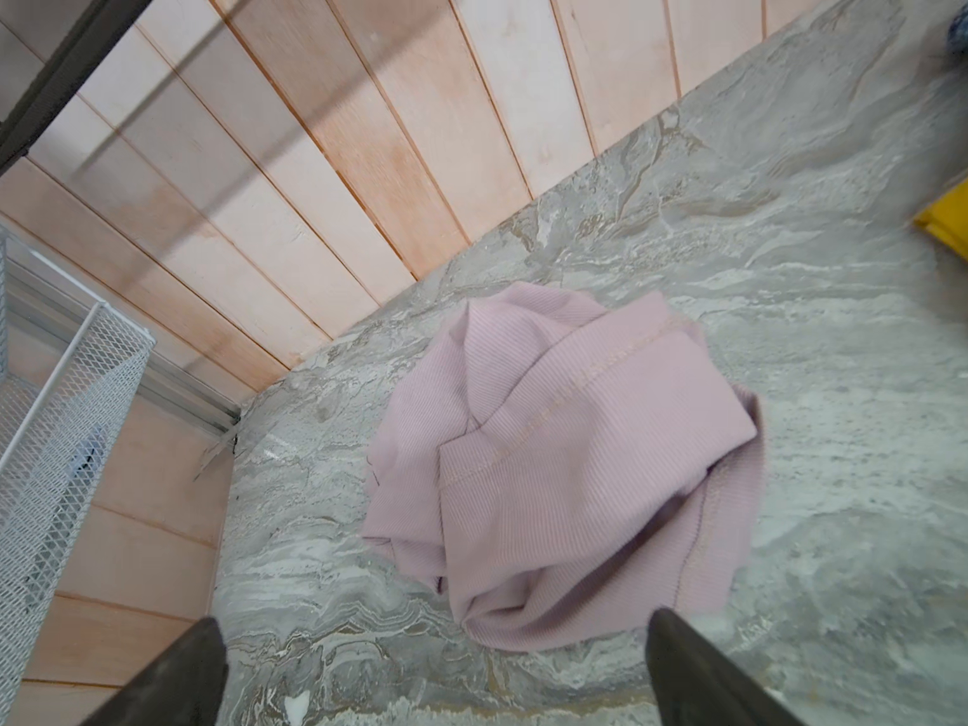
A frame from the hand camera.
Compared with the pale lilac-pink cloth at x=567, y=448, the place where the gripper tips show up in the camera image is lower.
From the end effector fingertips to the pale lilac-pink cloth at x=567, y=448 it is 9.4 centimetres.
